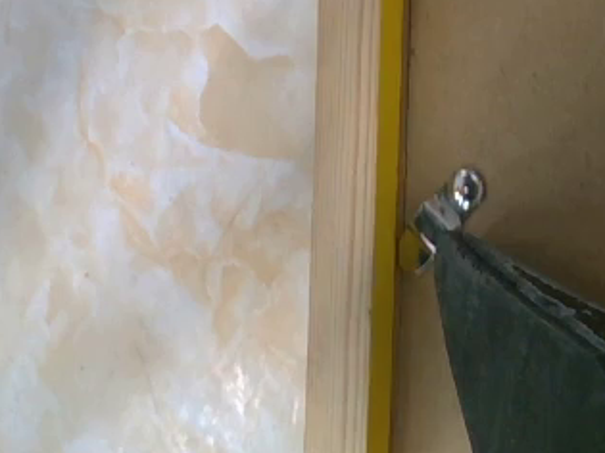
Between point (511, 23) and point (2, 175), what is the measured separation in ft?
0.63

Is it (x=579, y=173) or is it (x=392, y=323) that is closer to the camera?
(x=579, y=173)

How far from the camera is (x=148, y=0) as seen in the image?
0.22 m

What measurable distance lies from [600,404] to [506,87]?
71mm

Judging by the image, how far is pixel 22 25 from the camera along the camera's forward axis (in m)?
0.27

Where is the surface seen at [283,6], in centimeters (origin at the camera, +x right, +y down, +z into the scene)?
(-0.5, -5.2, 19.2)

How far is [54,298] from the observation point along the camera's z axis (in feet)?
0.86

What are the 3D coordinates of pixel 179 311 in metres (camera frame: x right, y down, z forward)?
(-0.033, 0.022, 0.223)

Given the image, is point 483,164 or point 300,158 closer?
point 483,164

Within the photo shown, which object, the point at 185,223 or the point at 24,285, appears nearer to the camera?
the point at 185,223

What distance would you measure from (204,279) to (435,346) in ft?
0.24

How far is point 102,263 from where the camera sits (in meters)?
0.24

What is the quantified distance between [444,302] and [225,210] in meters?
0.07

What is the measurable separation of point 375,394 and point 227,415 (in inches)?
2.33

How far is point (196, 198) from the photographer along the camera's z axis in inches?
8.50

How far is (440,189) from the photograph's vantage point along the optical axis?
0.16 m

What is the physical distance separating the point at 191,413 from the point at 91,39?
11.2 cm

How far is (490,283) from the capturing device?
0.13 metres

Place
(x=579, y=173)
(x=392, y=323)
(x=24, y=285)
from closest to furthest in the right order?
(x=579, y=173) < (x=392, y=323) < (x=24, y=285)

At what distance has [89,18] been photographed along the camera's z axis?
241mm

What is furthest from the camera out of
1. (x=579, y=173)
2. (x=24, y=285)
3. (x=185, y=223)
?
(x=24, y=285)

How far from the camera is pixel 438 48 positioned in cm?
15.7

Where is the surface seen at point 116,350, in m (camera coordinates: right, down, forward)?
(-0.055, 0.036, 0.242)
